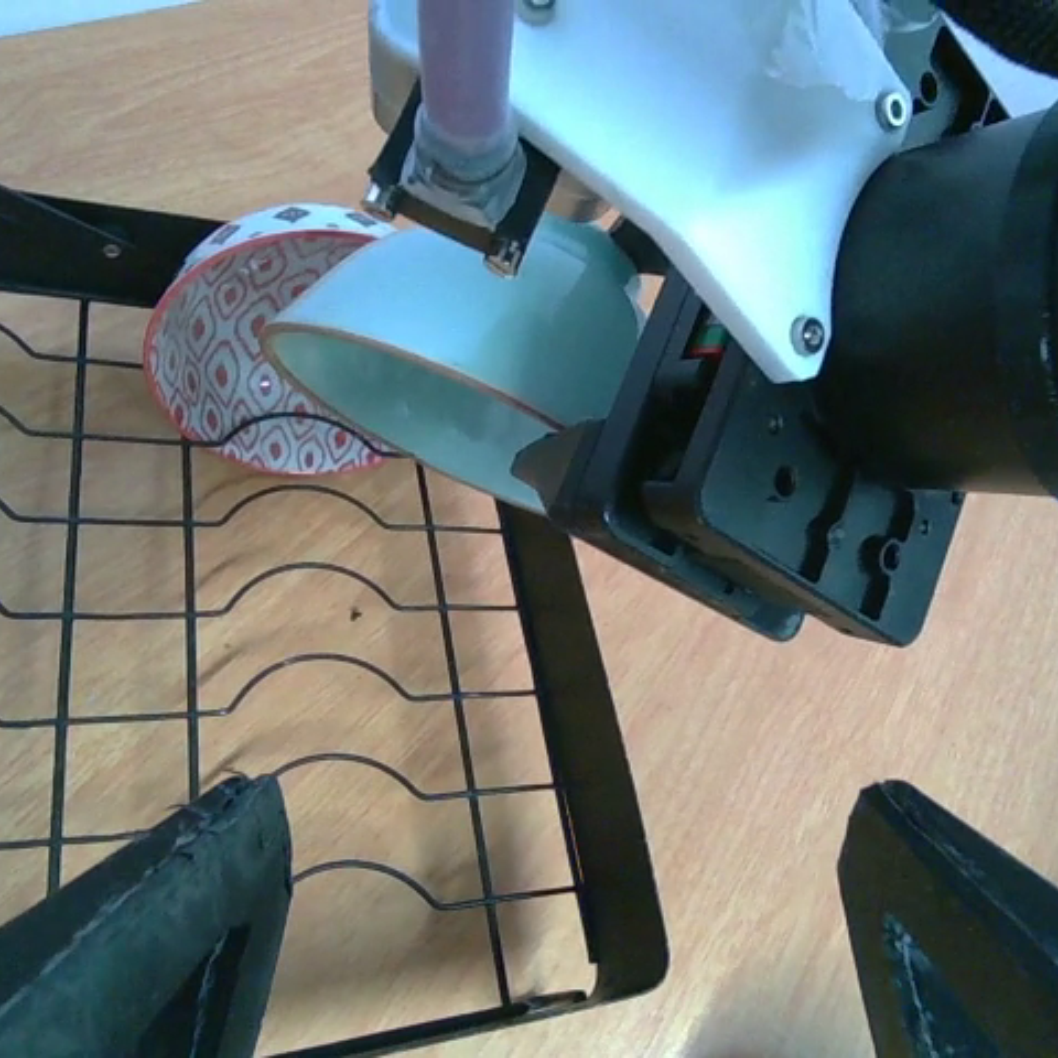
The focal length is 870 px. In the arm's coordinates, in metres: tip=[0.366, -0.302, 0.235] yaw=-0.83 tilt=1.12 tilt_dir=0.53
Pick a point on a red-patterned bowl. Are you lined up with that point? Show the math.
Red-patterned bowl: pixel (217, 386)
Spot straight below the gripper: (281, 1020)
Offset right in the picture ≈ -0.072 m
Offset up in the picture ≈ 0.211 m
Picture right, in the arm's axes = (cos(yaw), sin(yaw)) = (cos(-0.83), sin(-0.83)) = (0.675, -0.738)
Picture up, in the arm's axes = (-sin(yaw), cos(yaw)) = (0.738, 0.675)
Move = offset right * picture right + offset up * picture up = -0.072 * (0.675, -0.738) + 0.211 * (0.738, 0.675) = (0.107, 0.196) m
Goal = tip + move = (0.366, -0.302) + (0.107, 0.196) = (0.473, -0.106) m
Distance to move = sqrt(0.107^2 + 0.196^2) = 0.223 m
Lined up (within 0.02 m)? 0.223 >= 0.02, so no
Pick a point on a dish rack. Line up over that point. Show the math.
Dish rack: pixel (117, 622)
Spot straight below the gripper: (281, 1020)
Offset right in the picture ≈ -0.082 m
Offset up in the picture ≈ 0.118 m
Picture right, in the arm's axes = (cos(yaw), sin(yaw)) = (cos(-0.83), sin(-0.83)) = (0.675, -0.738)
Picture up, in the arm's axes = (-sin(yaw), cos(yaw)) = (0.738, 0.675)
Move = offset right * picture right + offset up * picture up = -0.082 * (0.675, -0.738) + 0.118 * (0.738, 0.675) = (0.032, 0.140) m
Goal = tip + move = (0.366, -0.302) + (0.032, 0.140) = (0.398, -0.162) m
Distance to move = sqrt(0.032^2 + 0.140^2) = 0.144 m
Lined up before moving (within 0.02 m)? 0.144 >= 0.02, so no
